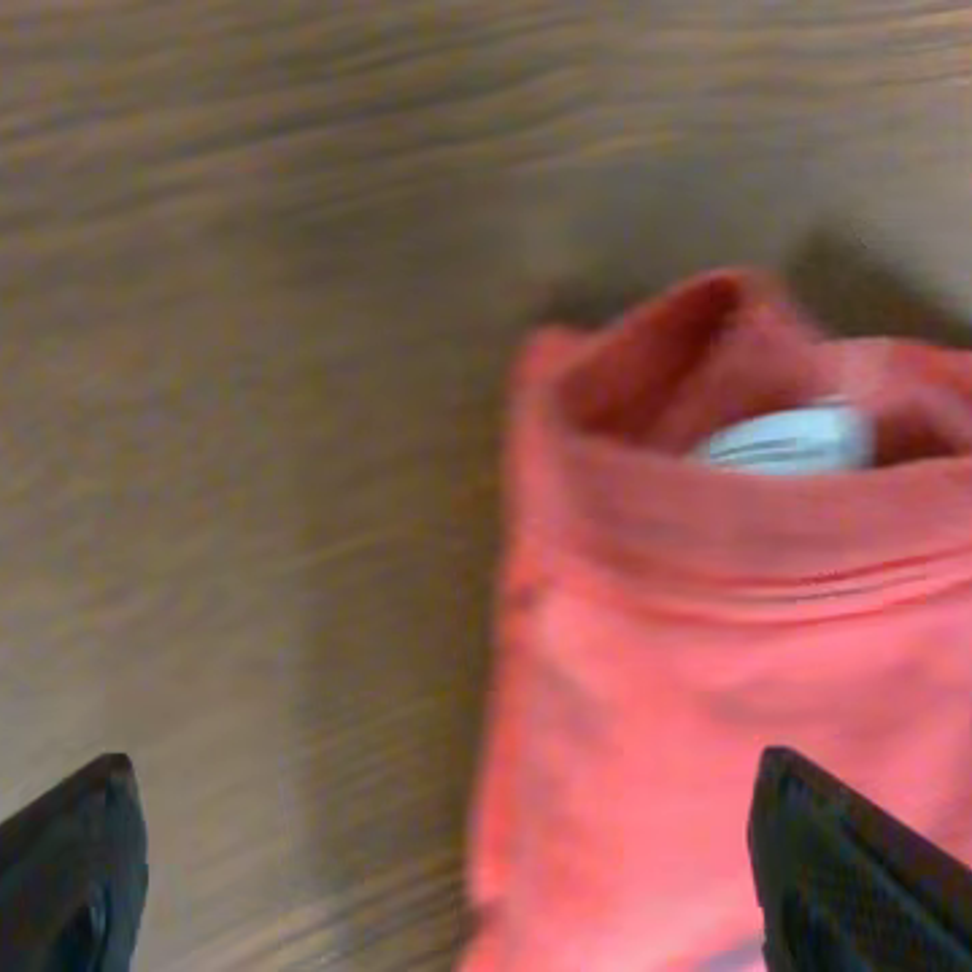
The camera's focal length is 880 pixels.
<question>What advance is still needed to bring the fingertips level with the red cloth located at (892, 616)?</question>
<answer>About 0.083 m.</answer>
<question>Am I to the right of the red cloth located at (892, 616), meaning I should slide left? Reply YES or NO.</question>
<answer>NO.</answer>
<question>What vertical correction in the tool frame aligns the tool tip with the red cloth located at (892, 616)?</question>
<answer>0.033 m down.</answer>
